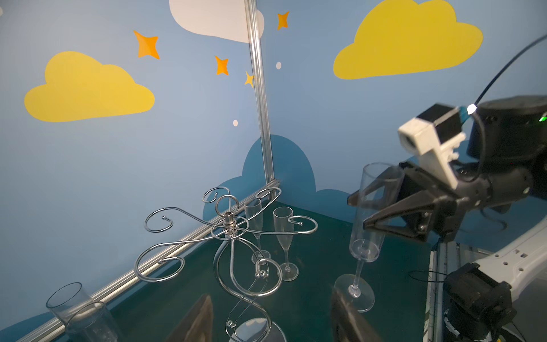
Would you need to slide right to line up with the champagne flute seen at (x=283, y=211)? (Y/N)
Y

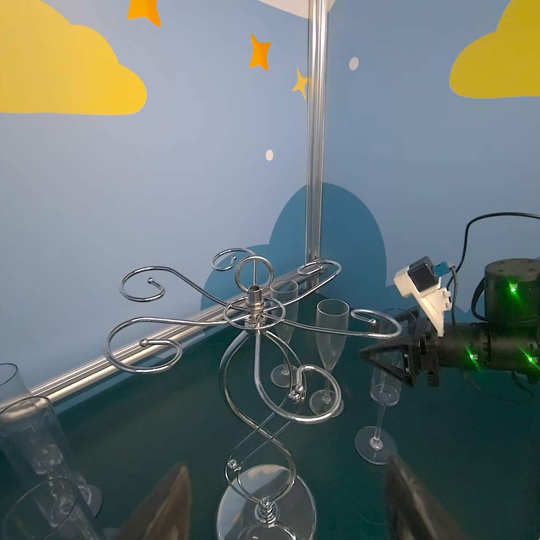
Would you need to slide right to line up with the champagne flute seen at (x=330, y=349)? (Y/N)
Y

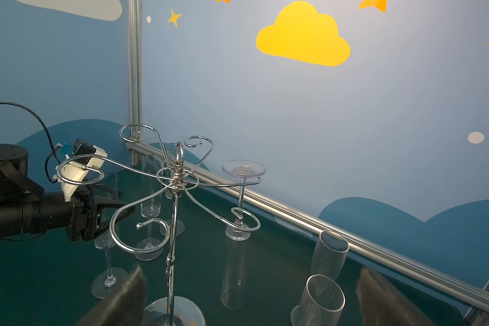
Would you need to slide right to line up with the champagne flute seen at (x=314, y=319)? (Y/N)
Y

